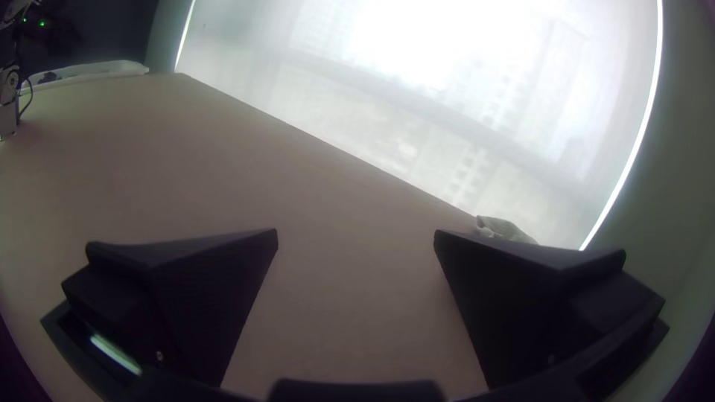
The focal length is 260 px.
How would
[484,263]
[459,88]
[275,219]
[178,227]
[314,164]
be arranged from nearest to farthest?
1. [484,263]
2. [178,227]
3. [275,219]
4. [314,164]
5. [459,88]

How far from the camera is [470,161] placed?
661 millimetres

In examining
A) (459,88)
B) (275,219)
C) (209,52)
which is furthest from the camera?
(209,52)

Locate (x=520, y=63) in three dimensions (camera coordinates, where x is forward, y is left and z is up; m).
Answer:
(0.553, -0.446, 0.294)

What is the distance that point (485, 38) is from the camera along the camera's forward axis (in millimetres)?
572

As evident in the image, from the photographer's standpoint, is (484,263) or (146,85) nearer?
(484,263)

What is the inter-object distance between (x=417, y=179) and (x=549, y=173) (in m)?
0.398

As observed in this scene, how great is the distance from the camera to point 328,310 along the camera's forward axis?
209 millimetres

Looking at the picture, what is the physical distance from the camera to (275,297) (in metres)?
0.199

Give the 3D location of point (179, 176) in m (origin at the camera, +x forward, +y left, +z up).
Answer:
(0.283, 0.239, -0.008)

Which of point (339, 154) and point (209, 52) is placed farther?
point (209, 52)

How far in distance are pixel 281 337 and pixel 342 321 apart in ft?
0.196

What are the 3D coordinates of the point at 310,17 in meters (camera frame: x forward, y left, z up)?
(0.719, 0.154, 0.501)

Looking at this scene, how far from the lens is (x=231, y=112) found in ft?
1.849

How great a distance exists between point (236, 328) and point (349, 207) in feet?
1.052

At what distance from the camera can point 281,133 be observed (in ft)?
1.815

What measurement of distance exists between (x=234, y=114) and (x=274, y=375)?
0.562m

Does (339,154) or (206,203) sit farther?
(339,154)

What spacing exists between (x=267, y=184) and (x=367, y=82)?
0.480 m

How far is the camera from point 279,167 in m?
0.412

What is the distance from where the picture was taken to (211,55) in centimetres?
89.2

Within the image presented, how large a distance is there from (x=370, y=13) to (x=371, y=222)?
616 mm

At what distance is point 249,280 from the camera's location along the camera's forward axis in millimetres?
79
